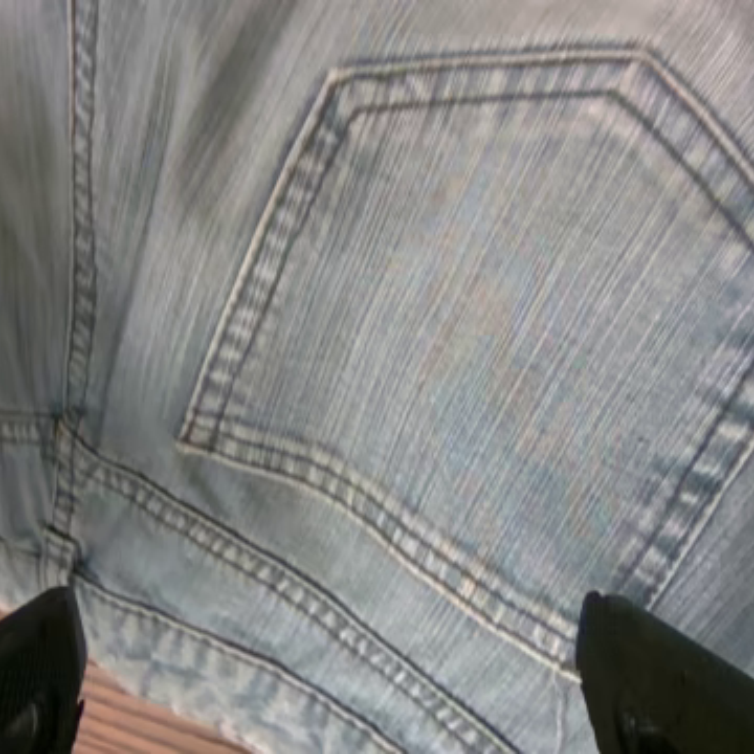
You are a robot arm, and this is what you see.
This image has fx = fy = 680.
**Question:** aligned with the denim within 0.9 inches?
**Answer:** Yes.

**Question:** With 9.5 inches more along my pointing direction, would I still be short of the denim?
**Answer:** No.

